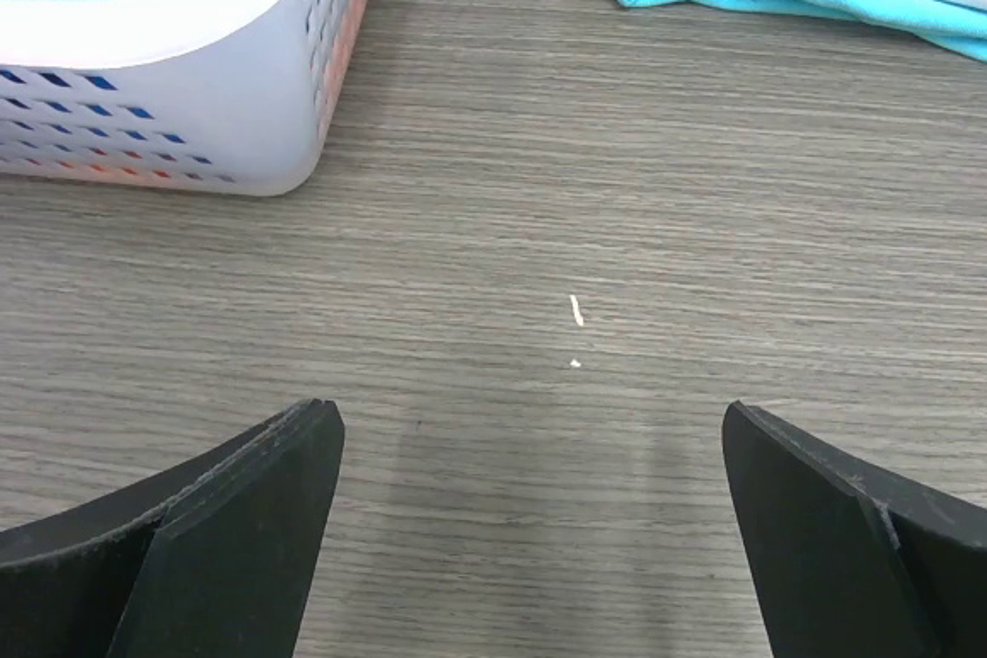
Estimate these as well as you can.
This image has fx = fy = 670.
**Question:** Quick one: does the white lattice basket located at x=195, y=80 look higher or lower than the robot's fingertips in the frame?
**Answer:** higher

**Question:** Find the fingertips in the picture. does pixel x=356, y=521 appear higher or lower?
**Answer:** lower

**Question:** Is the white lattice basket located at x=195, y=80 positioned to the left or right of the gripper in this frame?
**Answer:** left

